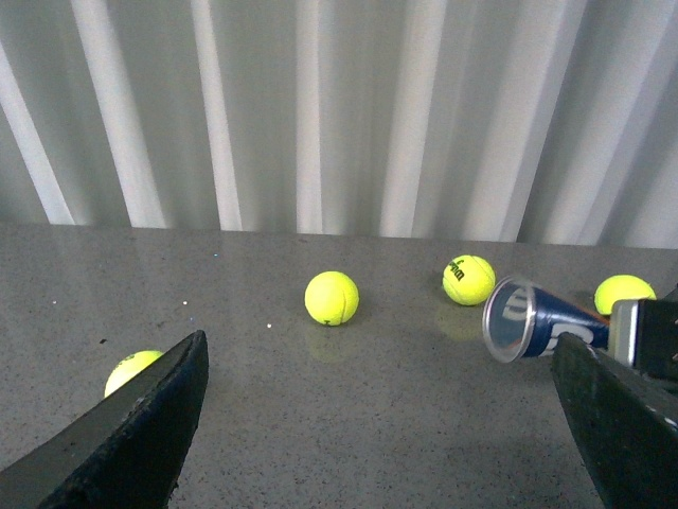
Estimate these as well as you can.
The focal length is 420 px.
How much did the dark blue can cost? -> You can't tell from the photo.
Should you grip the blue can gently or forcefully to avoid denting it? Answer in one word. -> Gently
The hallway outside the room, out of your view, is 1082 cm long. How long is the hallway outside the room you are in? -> 1082 cm
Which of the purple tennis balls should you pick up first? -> None; the tennis balls are yellow-green.
how much further is the surface at (104, 267) than the table at pixel (319, 446) from the cam
Reply in plain English. -> 24.0 centimetres.
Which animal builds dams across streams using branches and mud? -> The beaver
